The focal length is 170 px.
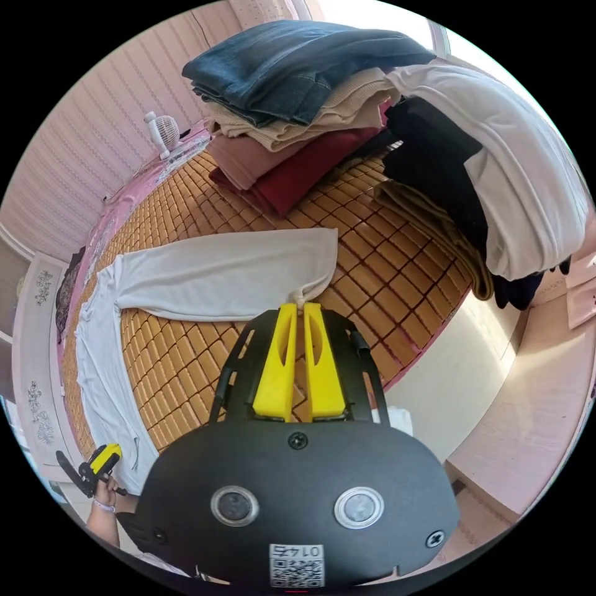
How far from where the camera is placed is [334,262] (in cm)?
19.0
